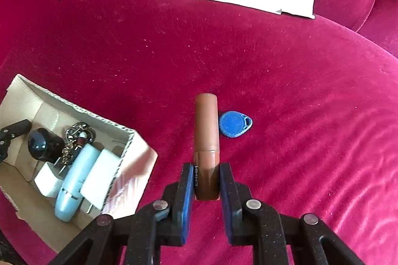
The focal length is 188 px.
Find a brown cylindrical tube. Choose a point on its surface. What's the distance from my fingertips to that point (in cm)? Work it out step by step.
Where the fingertips would meet: pixel (209, 170), depth ~ 12.9 cm
Brown cylindrical tube: pixel (206, 134), depth ~ 11.7 cm
Ahead = object depth - fingertip depth = 11.7 - 12.9 = -1.2 cm
Right of the fingertips ~ -0.2 cm
Down from the fingertips ~ -2.7 cm
Straight-line distance = sqrt(ahead**2 + right**2 + down**2) = sqrt((-1.2)**2 + (-0.2)**2 + (-2.7)**2) = 3.0 cm
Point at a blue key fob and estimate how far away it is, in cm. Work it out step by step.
Position in the image: (235, 123)
Edges: (236, 111), (236, 138)
Apparent span = 138 - 111 = 27 px
Actual span ~ 2.8 cm
Depth = focal length * actual span / apparent span = 188 * 2.8 / 27 = 19.5 cm
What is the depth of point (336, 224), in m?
0.150
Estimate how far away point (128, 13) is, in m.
0.263
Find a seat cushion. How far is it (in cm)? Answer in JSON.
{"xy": [333, 137], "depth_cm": 18.6}
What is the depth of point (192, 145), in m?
0.184
